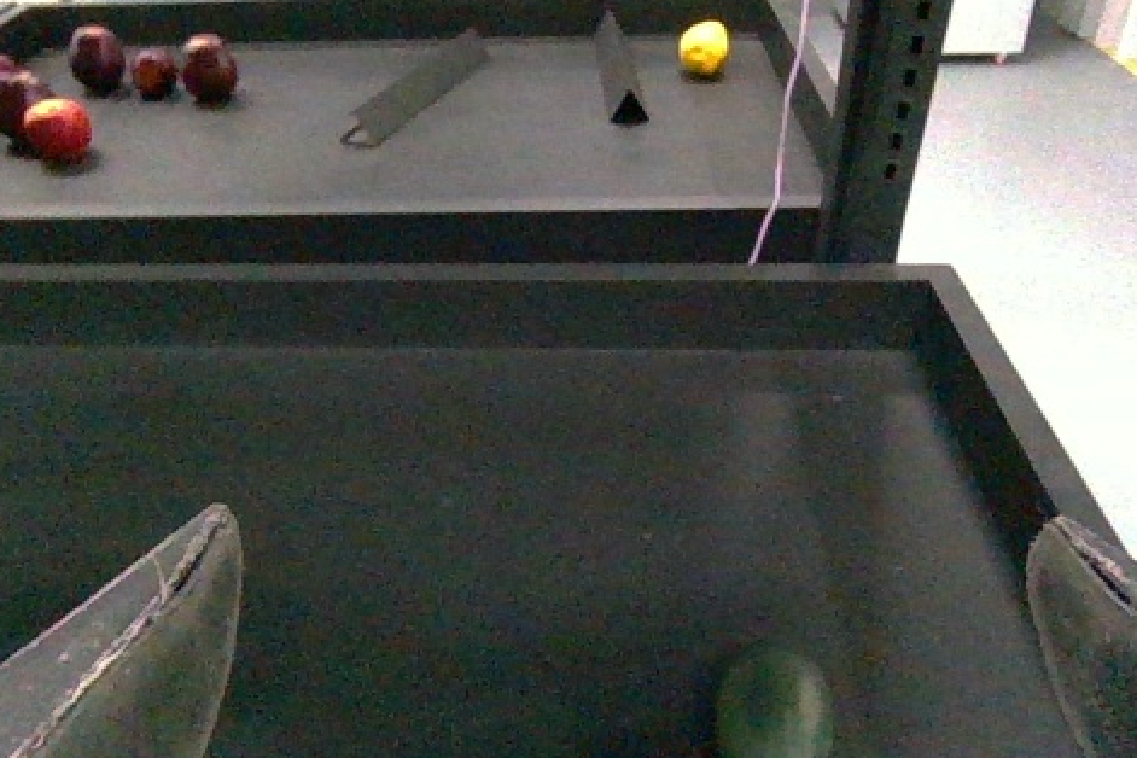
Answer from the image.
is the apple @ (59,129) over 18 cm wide no
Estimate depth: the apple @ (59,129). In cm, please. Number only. 113
